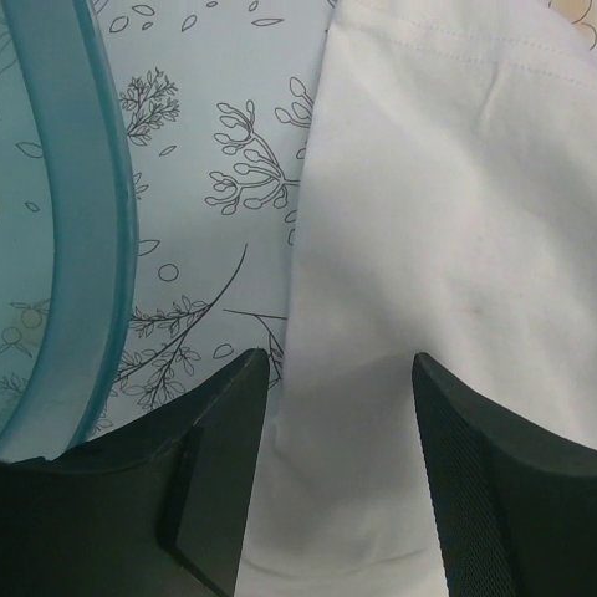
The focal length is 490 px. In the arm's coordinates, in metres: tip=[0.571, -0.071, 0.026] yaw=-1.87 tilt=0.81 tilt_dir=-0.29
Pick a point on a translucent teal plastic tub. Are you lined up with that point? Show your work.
Translucent teal plastic tub: pixel (9, 378)
Where the gripper would land if lowered straight down: (337, 357)
Gap right in the image ≈ -0.108 m
Gap up in the image ≈ -0.008 m
Image right, in the arm's axes = (cos(yaw), sin(yaw)) = (cos(-1.87), sin(-1.87)) = (-0.295, -0.956)
Image up, in the arm's axes = (-sin(yaw), cos(yaw)) = (0.956, -0.295)
Move = gap right × image right + gap up × image up = -0.108 × (-0.295, -0.956) + (-0.008) × (0.956, -0.295) = (0.024, 0.106) m
Goal = tip + move = (0.571, -0.071) + (0.024, 0.106) = (0.595, 0.035) m
Length of the move = √(0.024² + 0.106²) = 0.109 m
Lined up (within 0.02 m)? 0.109 ≥ 0.02, so no
